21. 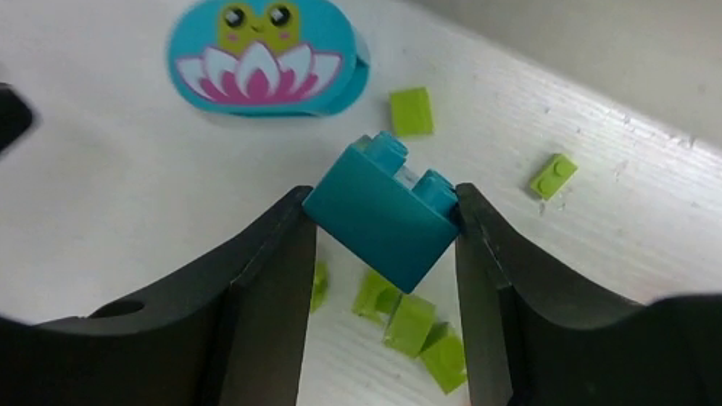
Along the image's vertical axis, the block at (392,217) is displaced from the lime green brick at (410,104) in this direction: down.
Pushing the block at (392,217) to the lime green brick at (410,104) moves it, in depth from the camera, farther
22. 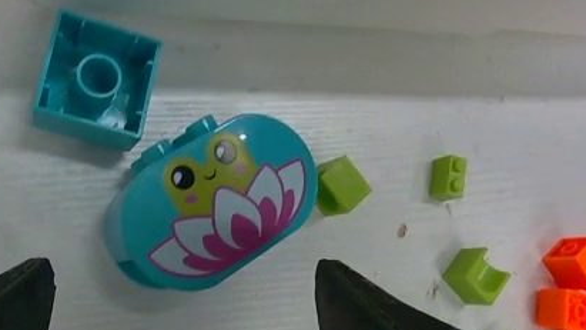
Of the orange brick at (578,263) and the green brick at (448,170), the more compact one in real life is the green brick.
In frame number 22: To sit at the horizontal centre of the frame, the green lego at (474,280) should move left.
